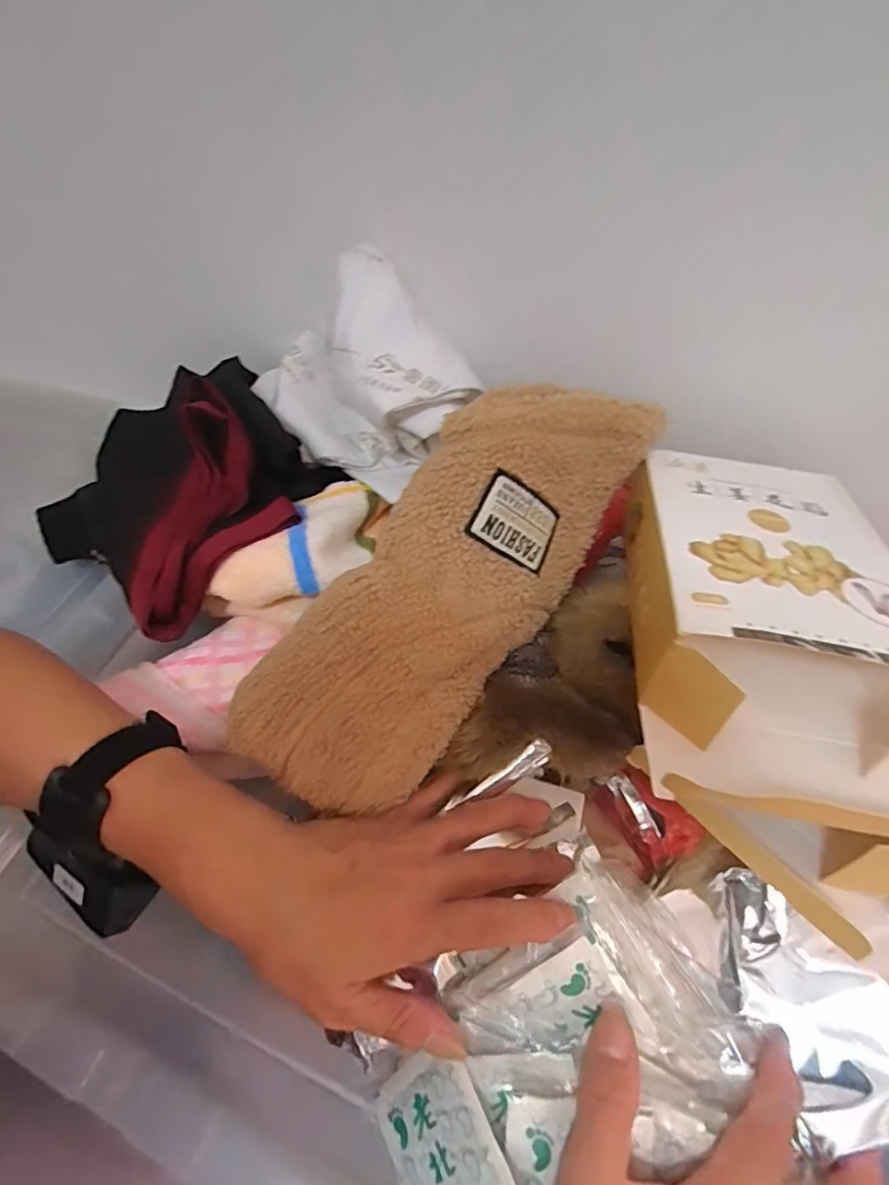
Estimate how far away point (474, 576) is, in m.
0.281
